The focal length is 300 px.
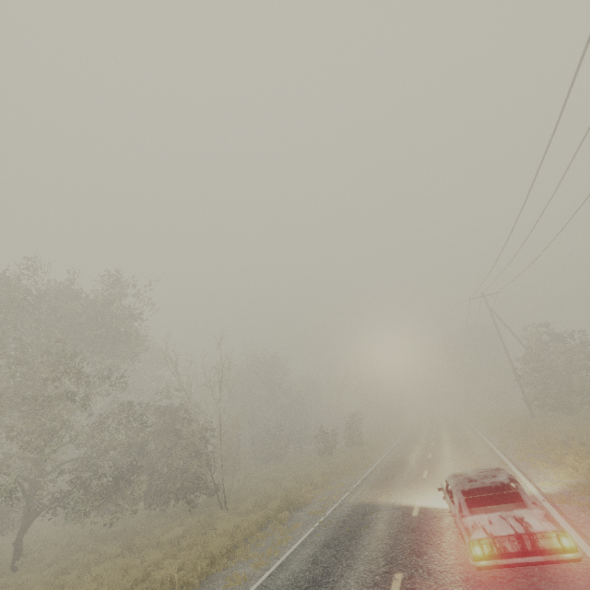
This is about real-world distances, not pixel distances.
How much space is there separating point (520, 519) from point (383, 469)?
44.5 ft

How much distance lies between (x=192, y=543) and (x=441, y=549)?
9307 mm

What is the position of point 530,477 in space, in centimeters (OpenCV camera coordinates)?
(911, 704, 1141)

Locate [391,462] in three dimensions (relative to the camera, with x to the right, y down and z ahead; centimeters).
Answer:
(630, 1094, 1930)

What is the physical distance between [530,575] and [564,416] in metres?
22.6

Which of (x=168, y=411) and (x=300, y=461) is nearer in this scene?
(x=168, y=411)

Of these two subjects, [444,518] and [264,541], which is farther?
[264,541]

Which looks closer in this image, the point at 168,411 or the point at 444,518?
the point at 444,518

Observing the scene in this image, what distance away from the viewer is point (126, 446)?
17.2 m

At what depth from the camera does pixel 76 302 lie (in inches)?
659

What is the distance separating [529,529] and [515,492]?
78.1 inches

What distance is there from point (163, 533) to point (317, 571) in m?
9.71

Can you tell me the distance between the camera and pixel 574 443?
40.5 feet

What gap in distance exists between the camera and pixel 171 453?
62.6 ft

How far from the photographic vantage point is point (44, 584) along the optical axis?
1081cm

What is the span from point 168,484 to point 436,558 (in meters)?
16.3

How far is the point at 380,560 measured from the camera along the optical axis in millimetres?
7066

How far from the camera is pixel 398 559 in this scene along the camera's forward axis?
6.91 m

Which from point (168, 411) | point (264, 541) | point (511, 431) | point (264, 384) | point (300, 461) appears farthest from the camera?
point (264, 384)

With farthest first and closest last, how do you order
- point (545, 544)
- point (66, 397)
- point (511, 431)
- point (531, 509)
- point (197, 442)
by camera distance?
point (511, 431)
point (197, 442)
point (66, 397)
point (531, 509)
point (545, 544)

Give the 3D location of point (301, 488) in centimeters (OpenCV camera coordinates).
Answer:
(40, 1120, 1711)

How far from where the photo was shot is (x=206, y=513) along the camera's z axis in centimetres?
1630
